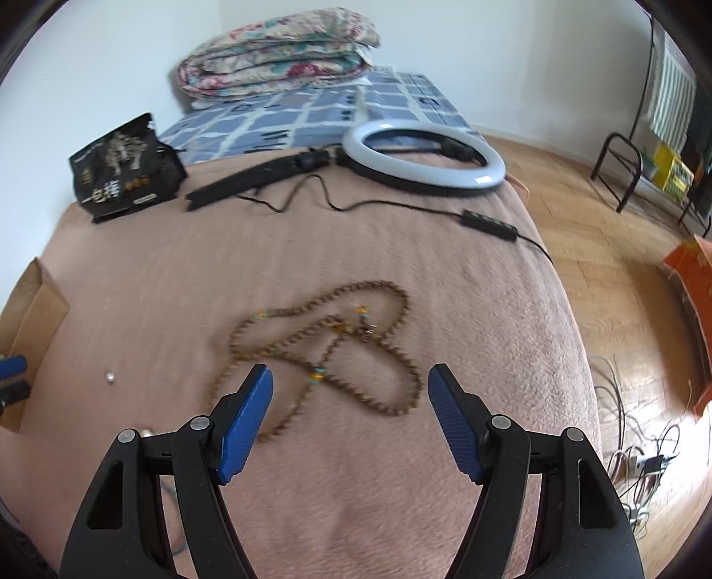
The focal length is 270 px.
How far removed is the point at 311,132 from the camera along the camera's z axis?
1.542ft

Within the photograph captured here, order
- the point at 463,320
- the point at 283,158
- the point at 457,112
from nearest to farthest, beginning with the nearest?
the point at 463,320
the point at 283,158
the point at 457,112

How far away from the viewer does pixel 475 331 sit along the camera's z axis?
0.659 ft

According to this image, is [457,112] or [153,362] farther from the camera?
[457,112]

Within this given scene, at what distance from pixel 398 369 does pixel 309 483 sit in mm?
100

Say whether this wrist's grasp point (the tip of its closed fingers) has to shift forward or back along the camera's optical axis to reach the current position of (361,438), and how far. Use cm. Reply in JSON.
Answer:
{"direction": "forward", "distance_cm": 3.2}

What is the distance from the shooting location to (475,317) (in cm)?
20.8

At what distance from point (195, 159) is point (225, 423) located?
56.5 cm

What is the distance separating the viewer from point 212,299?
0.758ft

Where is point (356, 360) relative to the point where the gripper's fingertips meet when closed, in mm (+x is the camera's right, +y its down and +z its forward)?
(4, 10, 63)

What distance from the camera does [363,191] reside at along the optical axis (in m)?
0.313

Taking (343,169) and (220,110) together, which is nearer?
(343,169)

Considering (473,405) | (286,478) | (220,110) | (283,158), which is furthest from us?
(220,110)

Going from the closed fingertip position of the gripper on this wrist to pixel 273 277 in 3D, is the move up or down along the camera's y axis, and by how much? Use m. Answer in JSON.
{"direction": "up", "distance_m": 0.054}

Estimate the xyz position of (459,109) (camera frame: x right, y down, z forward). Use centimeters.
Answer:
(57.9, -99.0, 111.6)

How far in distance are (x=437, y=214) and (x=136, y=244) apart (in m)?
0.395

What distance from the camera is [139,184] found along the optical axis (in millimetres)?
308

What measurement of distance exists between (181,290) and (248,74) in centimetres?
90.4

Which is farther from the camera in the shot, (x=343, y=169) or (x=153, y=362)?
(x=343, y=169)

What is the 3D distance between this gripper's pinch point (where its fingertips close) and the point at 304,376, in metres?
0.070

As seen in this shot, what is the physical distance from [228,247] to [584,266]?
996 millimetres

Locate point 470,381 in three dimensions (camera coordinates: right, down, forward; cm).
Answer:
(8.7, 6.2, 17.8)

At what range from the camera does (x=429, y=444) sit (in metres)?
0.155

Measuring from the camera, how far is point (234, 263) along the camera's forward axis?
25.6cm

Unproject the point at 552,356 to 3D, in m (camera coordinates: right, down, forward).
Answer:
(0.172, 0.051, 0.182)

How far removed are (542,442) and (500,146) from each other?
1.540 meters

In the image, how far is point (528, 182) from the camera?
932mm
